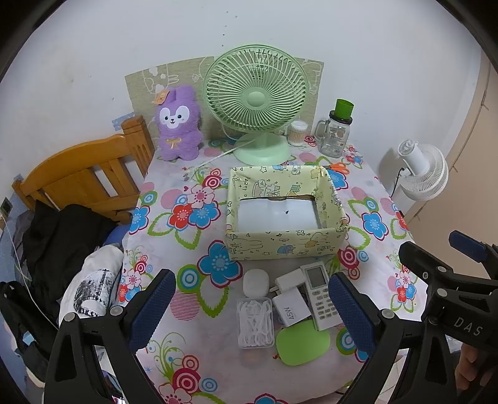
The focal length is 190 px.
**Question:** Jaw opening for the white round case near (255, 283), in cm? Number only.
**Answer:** 4.6

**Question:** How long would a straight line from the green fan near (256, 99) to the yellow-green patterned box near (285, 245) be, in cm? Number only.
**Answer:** 27.7

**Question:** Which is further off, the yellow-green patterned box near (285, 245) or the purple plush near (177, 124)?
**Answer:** purple plush

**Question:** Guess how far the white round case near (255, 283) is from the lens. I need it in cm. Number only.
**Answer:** 31.4

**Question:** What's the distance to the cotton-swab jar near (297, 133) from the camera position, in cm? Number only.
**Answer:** 54.9

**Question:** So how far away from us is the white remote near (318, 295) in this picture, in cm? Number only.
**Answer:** 28.8

